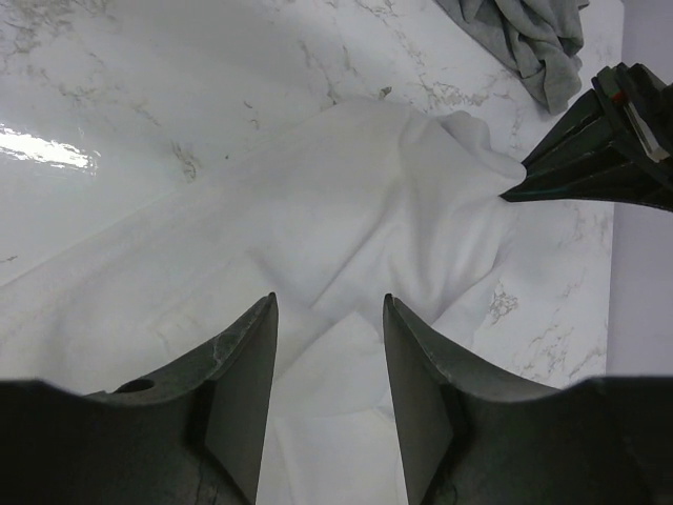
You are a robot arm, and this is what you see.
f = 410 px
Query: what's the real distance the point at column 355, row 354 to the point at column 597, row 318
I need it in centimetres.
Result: 40.5 cm
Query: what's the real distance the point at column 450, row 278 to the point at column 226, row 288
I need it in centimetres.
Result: 16.5 cm
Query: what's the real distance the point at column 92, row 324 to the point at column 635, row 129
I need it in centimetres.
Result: 29.9 cm
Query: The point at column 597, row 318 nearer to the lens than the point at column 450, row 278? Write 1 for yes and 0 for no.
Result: 0
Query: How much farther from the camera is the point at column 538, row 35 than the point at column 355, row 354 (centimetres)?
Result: 11.5 cm
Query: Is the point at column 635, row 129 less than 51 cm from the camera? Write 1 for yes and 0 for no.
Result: 1
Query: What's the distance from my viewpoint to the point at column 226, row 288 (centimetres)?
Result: 23.4 cm
